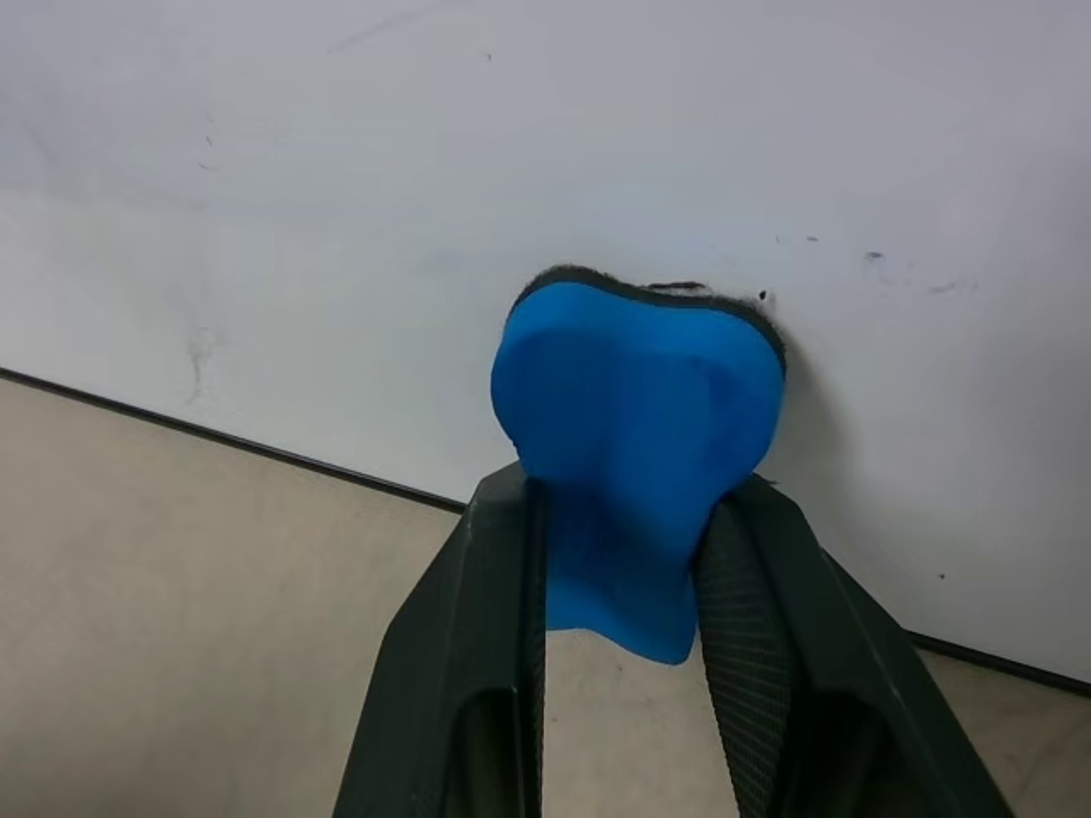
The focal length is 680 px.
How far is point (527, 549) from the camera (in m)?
0.07
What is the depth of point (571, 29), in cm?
6.6
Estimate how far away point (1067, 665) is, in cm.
10.8
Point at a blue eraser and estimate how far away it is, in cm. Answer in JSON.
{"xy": [641, 411], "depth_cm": 7.9}
